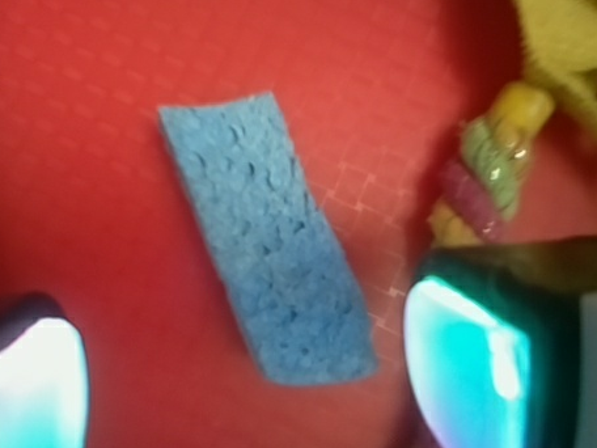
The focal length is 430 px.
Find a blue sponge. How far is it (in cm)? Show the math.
Position in the image: (272, 245)
Edges: (216, 107), (330, 382)
Span in pixels = sqrt((330 - 216)^2 + (382 - 107)^2) = 298 px
Actual span: about 6.6 cm
Distance from the camera = focal length * actual span / span in pixels = 430 * 6.6 / 298 = 9.5 cm
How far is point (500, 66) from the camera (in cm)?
11.5
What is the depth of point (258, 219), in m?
0.095
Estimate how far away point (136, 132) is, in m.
0.110
